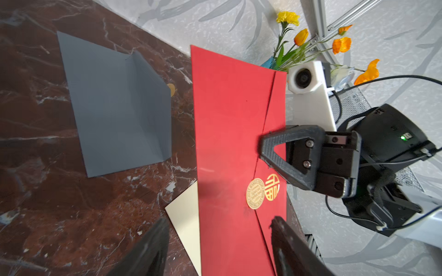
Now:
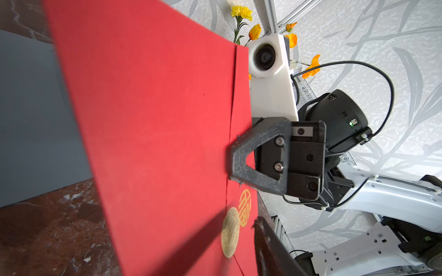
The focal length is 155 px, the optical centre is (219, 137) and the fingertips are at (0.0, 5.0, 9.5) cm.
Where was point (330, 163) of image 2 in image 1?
[383, 179]
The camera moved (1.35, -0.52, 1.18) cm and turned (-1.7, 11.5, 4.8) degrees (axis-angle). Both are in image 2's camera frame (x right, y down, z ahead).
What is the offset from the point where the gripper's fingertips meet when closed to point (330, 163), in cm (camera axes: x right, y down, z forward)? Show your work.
Same point in image 1: (383, 179)
Lens distortion: small
With the camera's turn undone = (383, 179) rotated by (1.7, -11.5, -4.8) degrees = (329, 157)
Parallax in y = 157 - 163 = -6 px, too small to triangulate
Estimated depth ~ 21.6 cm
Right of the camera = (x - centre x) * depth / focal length = (330 - 219) * 21.6 / 155 = 15.5 cm
Down from the camera = (y - centre y) * depth / focal length = (163 - 137) * 21.6 / 155 = 3.6 cm
From the fingertips = (right, down, depth) - fingertips = (15.5, 3.6, 21.6) - (0.0, 5.0, 9.5) = (15.5, -1.4, 12.1) cm
Would the fingertips close on that exact spot? no
